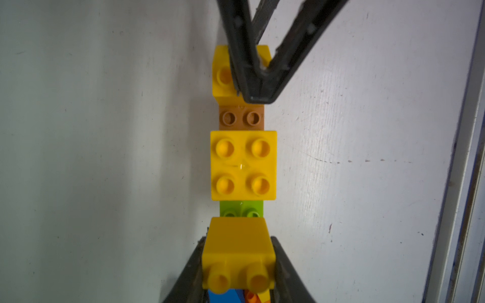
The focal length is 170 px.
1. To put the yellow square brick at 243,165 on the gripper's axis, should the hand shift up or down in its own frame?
Up.
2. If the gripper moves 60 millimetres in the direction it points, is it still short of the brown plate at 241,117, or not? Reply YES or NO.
NO.
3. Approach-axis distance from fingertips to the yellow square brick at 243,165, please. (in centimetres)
1.2 centimetres.
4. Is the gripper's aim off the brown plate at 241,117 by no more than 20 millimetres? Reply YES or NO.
NO.
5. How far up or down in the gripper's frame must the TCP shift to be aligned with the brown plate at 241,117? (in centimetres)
5.9 centimetres up.
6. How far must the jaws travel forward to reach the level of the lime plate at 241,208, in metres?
0.018 metres.
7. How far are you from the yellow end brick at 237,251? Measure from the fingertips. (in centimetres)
2.6 centimetres.
